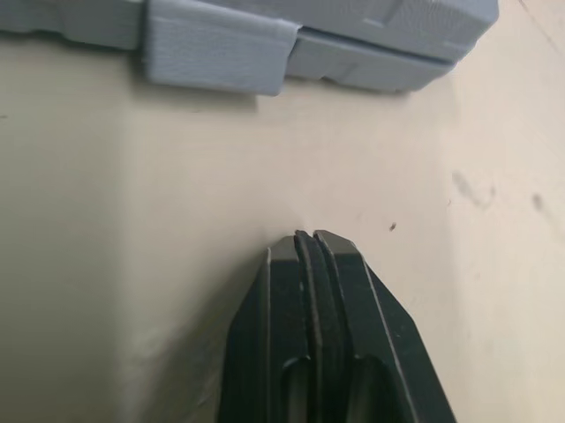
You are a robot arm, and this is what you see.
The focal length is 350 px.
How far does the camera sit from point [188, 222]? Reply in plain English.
The depth is 9.2 centimeters.
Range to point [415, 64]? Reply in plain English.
Depth: 12.2 centimeters.
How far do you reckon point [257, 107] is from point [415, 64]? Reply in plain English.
The distance is about 5.8 centimeters.
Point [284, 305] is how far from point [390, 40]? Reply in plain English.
I get 8.9 centimeters.
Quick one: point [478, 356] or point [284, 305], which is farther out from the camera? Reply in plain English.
Point [478, 356] is further.
